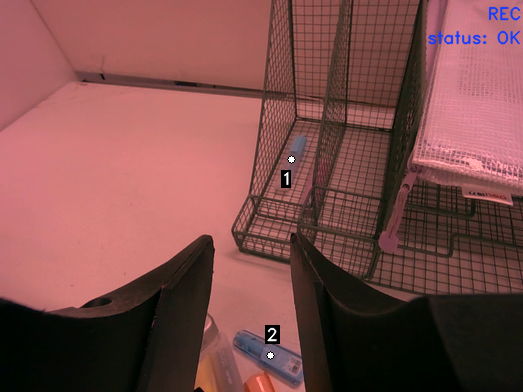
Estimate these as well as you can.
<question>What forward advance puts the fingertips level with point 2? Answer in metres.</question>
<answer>0.008</answer>
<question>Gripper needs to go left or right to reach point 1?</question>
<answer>right</answer>
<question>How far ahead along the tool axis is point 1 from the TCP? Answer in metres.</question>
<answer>0.298</answer>
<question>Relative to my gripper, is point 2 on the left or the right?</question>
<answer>right</answer>
